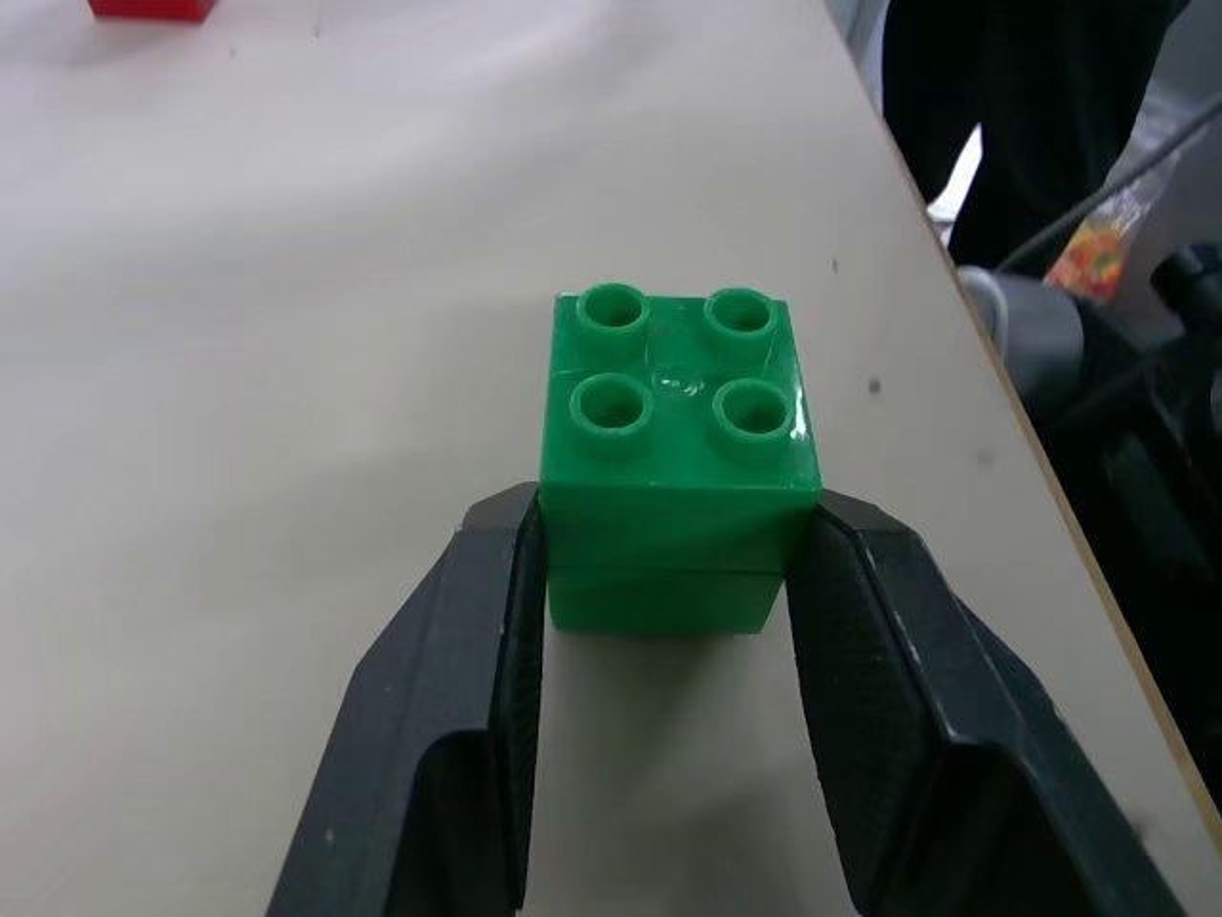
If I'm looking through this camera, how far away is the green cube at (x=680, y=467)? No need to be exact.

9 centimeters

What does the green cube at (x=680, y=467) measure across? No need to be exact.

3 centimeters

